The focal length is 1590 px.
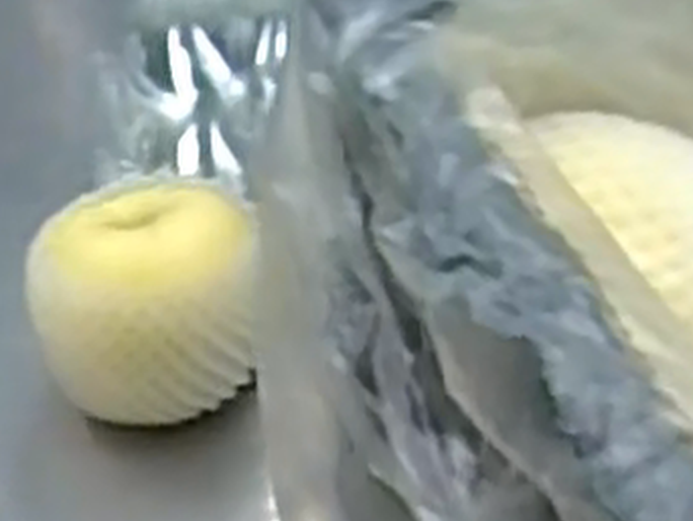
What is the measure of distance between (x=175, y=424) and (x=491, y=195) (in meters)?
0.354

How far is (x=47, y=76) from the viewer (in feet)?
2.974

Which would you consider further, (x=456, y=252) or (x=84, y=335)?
(x=84, y=335)

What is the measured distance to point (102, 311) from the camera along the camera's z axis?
631mm

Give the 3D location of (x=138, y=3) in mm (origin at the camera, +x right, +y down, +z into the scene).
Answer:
(-115, -142, 875)

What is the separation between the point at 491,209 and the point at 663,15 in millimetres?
143

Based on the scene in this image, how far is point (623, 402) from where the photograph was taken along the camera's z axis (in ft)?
0.920

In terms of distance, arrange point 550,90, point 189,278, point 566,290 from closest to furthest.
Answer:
1. point 566,290
2. point 550,90
3. point 189,278

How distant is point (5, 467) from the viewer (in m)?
0.659

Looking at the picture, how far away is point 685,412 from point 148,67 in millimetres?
620

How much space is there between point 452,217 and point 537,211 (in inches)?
0.76

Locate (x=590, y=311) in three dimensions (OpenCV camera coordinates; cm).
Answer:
(4.6, 1.0, 30.3)

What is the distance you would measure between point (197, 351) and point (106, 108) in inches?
7.03

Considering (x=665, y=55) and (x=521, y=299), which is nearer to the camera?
(x=521, y=299)

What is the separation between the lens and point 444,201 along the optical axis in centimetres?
34.2

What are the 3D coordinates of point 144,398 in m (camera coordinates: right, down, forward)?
(-0.083, 0.056, 0.655)

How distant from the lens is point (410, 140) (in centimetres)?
35.7

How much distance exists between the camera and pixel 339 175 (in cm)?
42.0

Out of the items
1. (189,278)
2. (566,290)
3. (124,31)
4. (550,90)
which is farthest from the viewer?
(124,31)

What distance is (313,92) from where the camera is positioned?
0.413m

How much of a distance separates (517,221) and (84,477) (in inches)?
14.55

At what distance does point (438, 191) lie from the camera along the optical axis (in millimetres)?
345

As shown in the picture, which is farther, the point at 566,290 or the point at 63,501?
the point at 63,501
